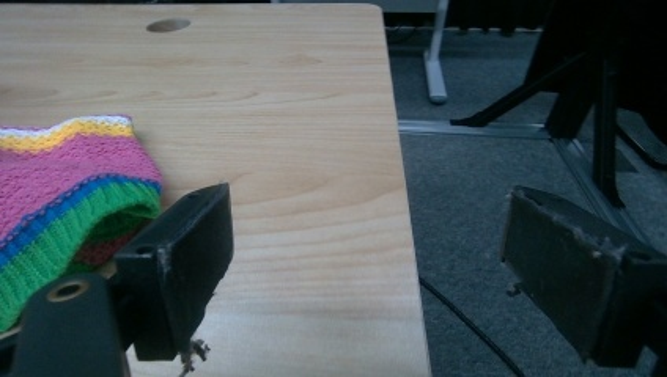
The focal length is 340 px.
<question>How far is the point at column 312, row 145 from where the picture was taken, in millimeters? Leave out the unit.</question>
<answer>219</answer>
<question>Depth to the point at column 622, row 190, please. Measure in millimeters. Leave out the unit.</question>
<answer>915</answer>
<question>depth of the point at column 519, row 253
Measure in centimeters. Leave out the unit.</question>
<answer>8.8</answer>
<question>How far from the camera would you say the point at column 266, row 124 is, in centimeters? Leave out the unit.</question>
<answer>23.7</answer>
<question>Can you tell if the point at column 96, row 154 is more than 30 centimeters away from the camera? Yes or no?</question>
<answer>no</answer>
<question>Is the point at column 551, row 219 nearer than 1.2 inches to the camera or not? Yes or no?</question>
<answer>no</answer>
